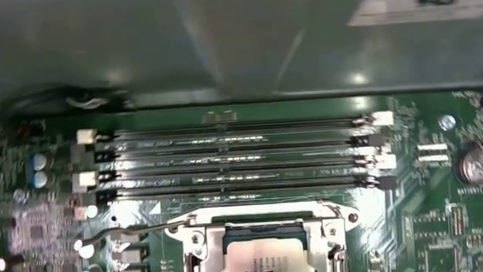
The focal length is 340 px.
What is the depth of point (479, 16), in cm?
7.8
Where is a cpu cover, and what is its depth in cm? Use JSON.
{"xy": [208, 243], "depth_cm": 17.1}
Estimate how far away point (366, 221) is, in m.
0.176
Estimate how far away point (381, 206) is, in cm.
17.6
